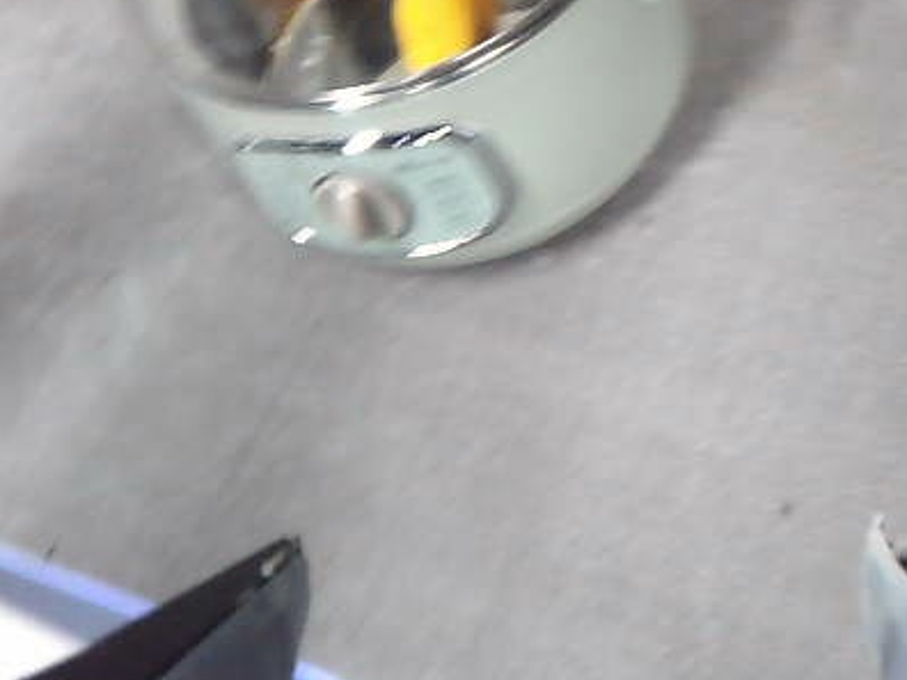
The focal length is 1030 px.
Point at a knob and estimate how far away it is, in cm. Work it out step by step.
Position in the image: (358, 207)
Edges: (319, 181), (402, 233)
Size in the image = sqrt((402 - 319)^2 + (233 - 181)^2) = 98 px
Physical size: about 4.1 cm
Distance from the camera = focal length * physical size / size in the image = 1030 * 4.1 / 98 = 43.1 cm
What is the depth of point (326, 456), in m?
0.49
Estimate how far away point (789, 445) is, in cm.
44.2
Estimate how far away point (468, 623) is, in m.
0.43
